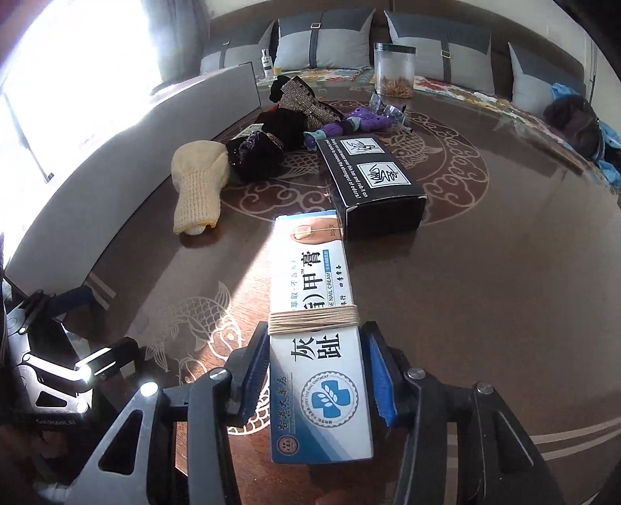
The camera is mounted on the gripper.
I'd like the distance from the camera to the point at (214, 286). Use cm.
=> 15.5
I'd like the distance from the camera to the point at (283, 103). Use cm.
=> 23.8
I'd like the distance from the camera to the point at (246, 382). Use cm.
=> 7.6
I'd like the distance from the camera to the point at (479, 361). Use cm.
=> 10.6
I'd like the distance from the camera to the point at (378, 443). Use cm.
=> 9.2
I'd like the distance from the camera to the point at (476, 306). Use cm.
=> 12.5
